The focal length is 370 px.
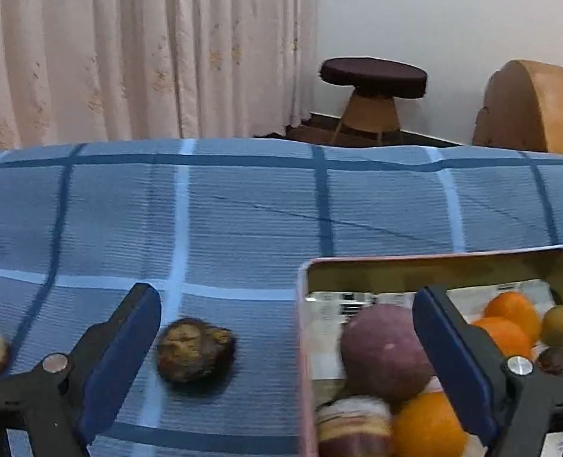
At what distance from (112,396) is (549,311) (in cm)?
24.4

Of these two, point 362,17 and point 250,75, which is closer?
point 250,75

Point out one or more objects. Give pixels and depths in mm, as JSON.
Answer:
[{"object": "purple round fruit", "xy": [385, 350], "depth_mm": 148}, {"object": "blue checked cloth", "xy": [221, 219], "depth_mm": 262}, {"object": "small jar", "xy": [354, 433], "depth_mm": 128}, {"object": "dark wrinkled fruit", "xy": [195, 350], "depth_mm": 173}]

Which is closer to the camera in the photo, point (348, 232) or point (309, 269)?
point (309, 269)

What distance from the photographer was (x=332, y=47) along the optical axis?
7.492 ft

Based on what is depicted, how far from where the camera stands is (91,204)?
0.851 feet

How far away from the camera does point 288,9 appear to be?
6.044 ft

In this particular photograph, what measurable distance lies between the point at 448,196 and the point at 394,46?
227.1cm

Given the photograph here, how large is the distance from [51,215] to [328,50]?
8.003 ft

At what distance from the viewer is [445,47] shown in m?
1.975

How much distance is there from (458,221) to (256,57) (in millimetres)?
1799

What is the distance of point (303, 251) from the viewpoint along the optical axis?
0.260 metres

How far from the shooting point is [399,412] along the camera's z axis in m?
0.143

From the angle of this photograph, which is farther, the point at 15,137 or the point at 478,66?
the point at 478,66

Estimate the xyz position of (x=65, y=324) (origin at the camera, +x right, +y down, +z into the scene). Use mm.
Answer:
(-141, 66, 204)

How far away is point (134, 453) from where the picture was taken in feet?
0.468

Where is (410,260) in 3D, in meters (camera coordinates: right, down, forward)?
(0.075, 0.020, 0.204)

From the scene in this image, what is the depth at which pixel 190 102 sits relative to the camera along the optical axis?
139.3 centimetres
